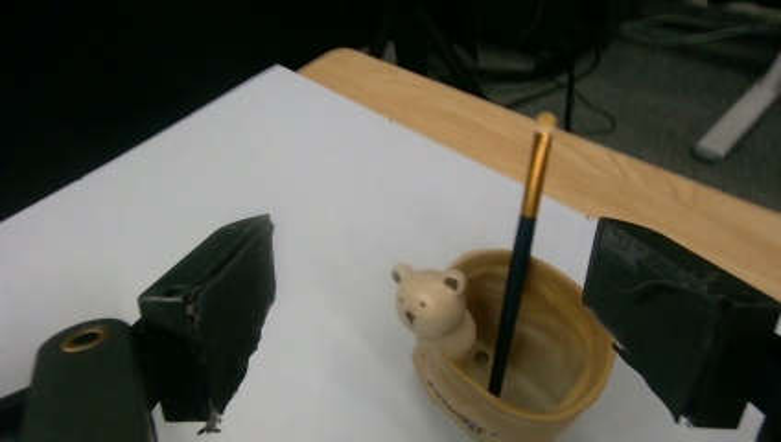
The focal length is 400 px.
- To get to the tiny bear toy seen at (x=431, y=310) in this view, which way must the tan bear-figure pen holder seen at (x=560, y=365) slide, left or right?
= left
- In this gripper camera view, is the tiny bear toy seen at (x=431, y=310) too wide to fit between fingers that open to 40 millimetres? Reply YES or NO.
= NO
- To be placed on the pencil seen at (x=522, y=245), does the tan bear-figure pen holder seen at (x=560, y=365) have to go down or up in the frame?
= up
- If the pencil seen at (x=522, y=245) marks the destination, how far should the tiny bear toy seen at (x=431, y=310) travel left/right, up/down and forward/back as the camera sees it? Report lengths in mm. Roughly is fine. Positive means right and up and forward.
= 38, 23, 15
